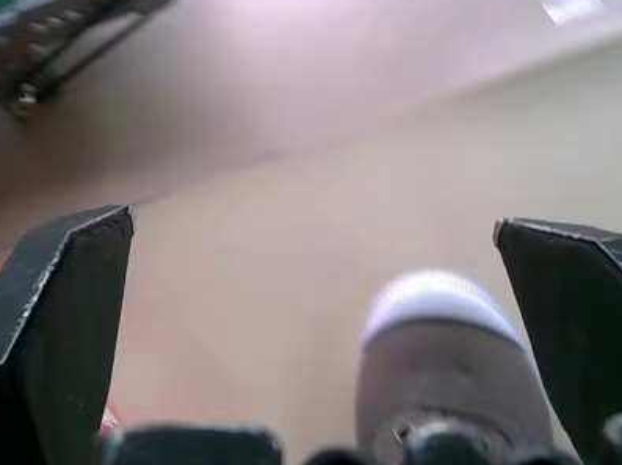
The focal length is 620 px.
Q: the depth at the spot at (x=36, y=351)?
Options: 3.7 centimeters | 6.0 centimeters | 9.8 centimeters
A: 6.0 centimeters
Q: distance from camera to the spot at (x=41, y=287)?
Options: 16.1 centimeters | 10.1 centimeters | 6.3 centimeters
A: 6.3 centimeters
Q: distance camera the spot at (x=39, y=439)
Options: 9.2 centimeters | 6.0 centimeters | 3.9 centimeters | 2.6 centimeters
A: 6.0 centimeters
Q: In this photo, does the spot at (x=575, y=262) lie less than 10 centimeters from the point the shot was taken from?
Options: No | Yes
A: Yes
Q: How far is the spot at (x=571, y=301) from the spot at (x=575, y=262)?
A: 0.6 centimeters.
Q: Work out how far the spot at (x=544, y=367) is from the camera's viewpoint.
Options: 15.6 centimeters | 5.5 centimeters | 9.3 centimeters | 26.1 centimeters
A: 9.3 centimeters
